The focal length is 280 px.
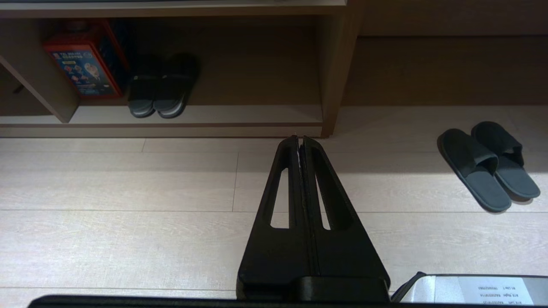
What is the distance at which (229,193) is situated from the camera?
795 millimetres

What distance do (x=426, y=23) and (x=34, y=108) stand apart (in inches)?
56.77

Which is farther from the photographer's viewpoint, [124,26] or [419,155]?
[124,26]

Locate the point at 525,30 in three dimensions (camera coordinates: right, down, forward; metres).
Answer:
(1.008, -0.505, 1.117)

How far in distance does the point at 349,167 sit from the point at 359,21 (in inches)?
16.22

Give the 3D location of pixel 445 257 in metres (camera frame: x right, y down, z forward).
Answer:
(0.423, 0.254, 0.687)

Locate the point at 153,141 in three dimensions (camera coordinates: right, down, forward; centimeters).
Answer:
(-39.4, -4.8, 89.7)

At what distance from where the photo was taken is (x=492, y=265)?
676 millimetres

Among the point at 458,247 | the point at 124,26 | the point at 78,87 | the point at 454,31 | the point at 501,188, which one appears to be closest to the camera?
the point at 458,247

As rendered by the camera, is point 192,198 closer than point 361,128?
Yes

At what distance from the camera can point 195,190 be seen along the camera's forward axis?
2.630ft

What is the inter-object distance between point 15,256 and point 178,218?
16.24 inches

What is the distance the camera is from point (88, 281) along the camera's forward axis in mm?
669

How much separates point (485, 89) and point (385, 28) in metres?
0.435

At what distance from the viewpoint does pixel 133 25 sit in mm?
1060

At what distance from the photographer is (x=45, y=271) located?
682mm

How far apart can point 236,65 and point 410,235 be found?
76.2 centimetres

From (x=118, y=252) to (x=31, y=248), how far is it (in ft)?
0.762

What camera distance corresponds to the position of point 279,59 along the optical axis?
99.1 cm

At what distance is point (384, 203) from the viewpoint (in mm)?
769

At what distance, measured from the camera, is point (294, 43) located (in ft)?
3.391

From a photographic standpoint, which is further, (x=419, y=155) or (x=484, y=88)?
(x=484, y=88)

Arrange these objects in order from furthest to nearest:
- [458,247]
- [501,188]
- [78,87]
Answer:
[78,87]
[501,188]
[458,247]
